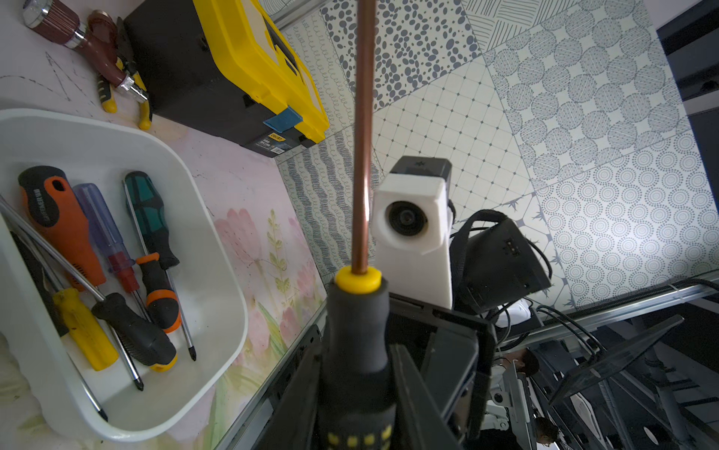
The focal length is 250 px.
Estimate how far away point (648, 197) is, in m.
0.605
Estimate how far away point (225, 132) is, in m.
0.484
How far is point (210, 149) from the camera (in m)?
0.464
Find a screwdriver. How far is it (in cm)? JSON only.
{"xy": [146, 203], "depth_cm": 27.8}
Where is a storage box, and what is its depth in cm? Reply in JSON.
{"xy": [93, 149], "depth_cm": 24.7}
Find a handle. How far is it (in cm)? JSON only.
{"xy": [148, 344], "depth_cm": 23.2}
